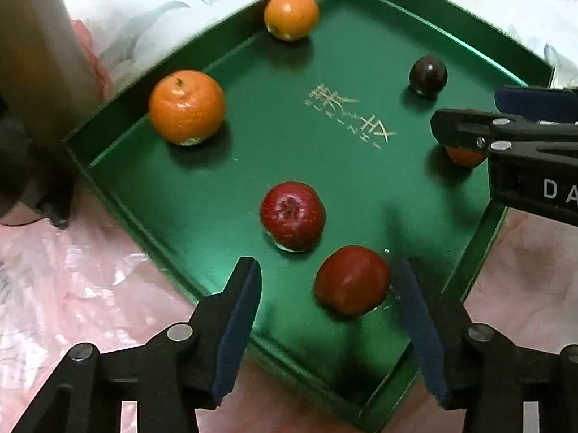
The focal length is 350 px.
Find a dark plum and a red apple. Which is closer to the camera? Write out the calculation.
Dark plum: pixel (428, 75), depth ~ 22.7 cm
Red apple: pixel (353, 286), depth ~ 14.4 cm
Comparison: 14.4 < 22.7
Closer to the camera: red apple
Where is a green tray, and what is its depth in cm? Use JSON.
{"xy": [449, 33], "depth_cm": 28.8}
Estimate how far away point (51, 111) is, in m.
0.151
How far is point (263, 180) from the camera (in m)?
0.196
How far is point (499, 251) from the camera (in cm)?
19.4
